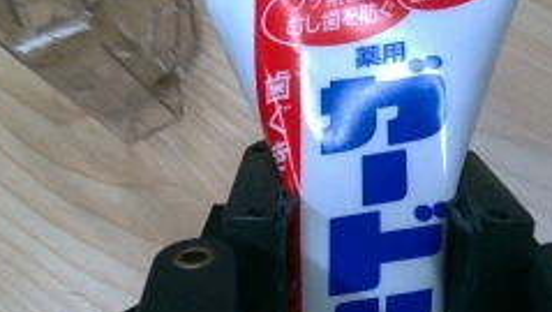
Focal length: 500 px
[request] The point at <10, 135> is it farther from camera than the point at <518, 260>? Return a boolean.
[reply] true
